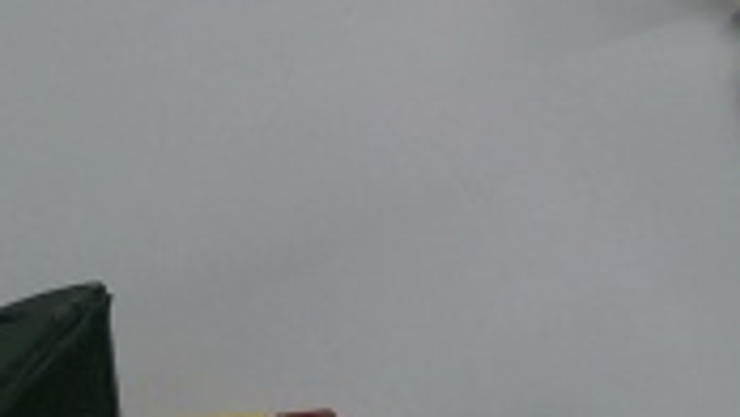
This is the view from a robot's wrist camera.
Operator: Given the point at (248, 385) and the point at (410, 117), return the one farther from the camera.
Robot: The point at (410, 117).
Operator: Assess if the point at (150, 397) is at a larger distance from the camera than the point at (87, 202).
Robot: No.
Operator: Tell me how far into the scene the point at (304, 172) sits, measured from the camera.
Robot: The point at (304, 172) sits about 235 mm away.
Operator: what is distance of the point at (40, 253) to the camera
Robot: 214 mm from the camera.
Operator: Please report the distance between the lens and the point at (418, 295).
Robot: Somewhere near 209 mm.
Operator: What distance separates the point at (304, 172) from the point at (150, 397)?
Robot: It comes to 73 mm.
